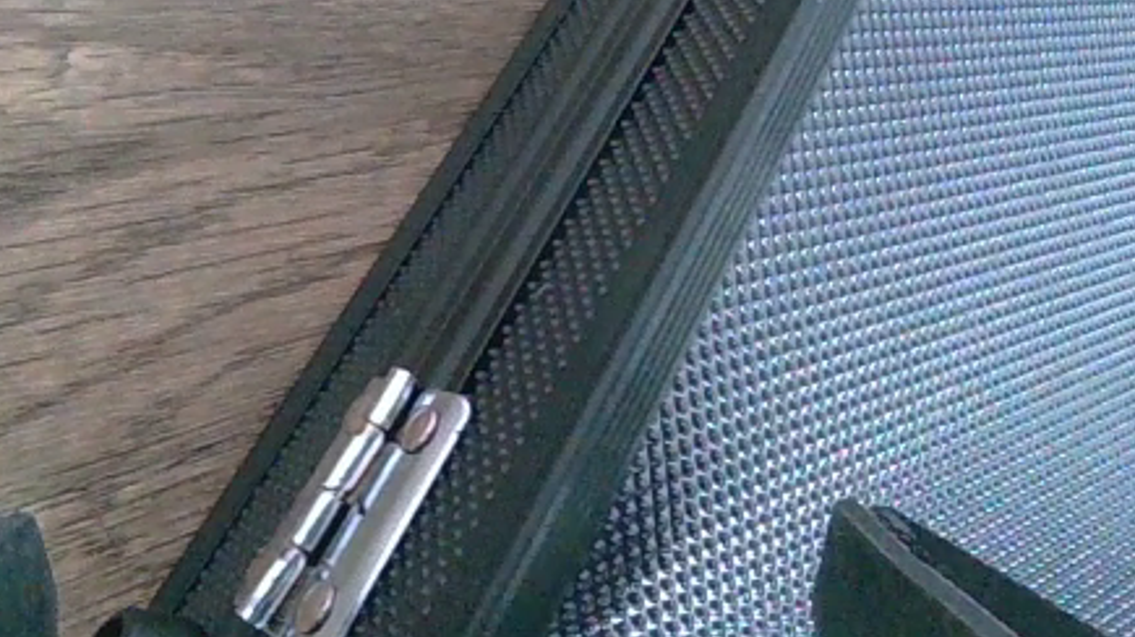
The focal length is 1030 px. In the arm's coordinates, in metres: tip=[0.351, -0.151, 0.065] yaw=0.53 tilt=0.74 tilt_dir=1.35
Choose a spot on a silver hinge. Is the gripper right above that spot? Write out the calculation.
Silver hinge: pixel (353, 507)
Going straight down, the gripper lands at: (416, 565)
Offset right in the picture ~ -0.001 m
Offset up in the picture ~ 0.003 m
Picture right, in the arm's axes = (cos(yaw), sin(yaw)) = (cos(0.53), sin(0.53)) = (0.863, 0.506)
Picture up, in the arm's axes = (-sin(yaw), cos(yaw)) = (-0.506, 0.863)
Move = offset right * picture right + offset up * picture up = -0.001 * (0.863, 0.506) + 0.003 * (-0.506, 0.863) = (-0.002, 0.002) m
New position = tip + move = (0.351, -0.151) + (-0.002, 0.002) = (0.349, -0.149) m
Distance to move = sqrt((-0.002)**2 + 0.002**2) = 0.003 m
Lined up (within 0.02 m)? 0.003 < 0.02, so yes
